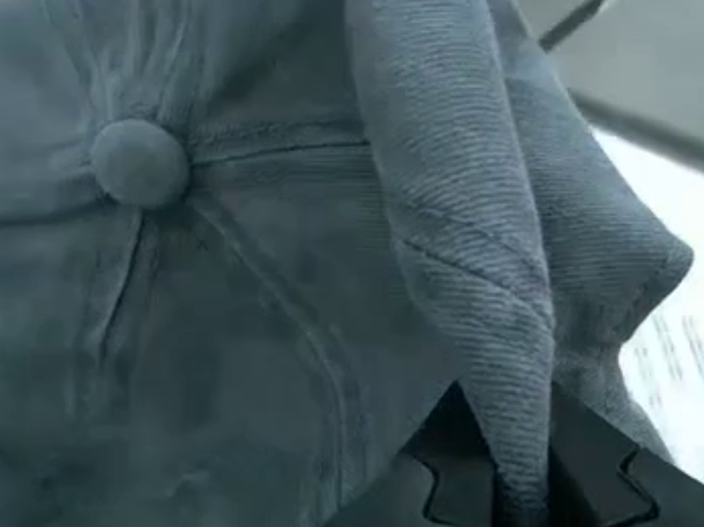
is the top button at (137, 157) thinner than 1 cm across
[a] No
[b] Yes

[a] No

